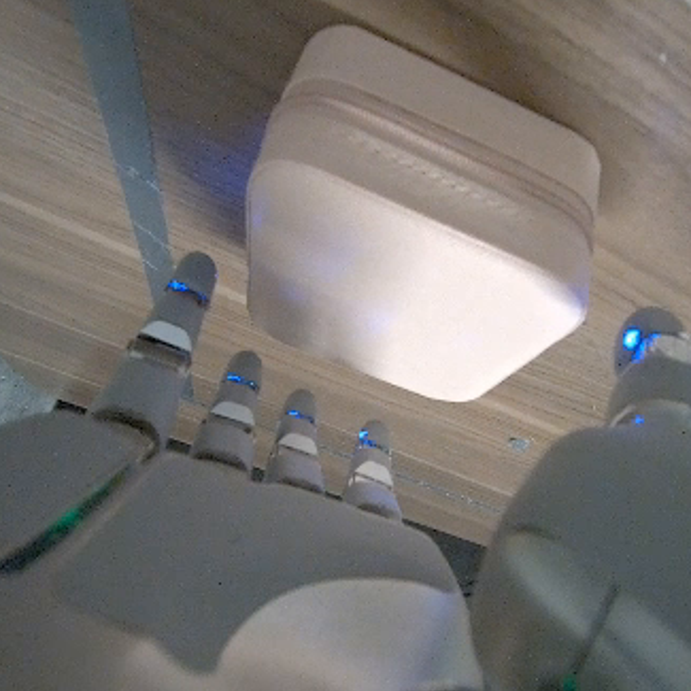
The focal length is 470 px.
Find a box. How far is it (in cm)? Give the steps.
Pixel: (426, 237)
Endpoints: (257, 157), (588, 302)
Span in the image = √((588 − 257)² + (302 − 157)²) = 361 px
Real span ≈ 8.9 cm
Distance = focal length × real span / span in the image = 470 × 8.9 / 361 = 11.6 cm
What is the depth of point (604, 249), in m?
0.16
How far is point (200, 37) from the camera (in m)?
0.14
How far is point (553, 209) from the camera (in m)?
0.12
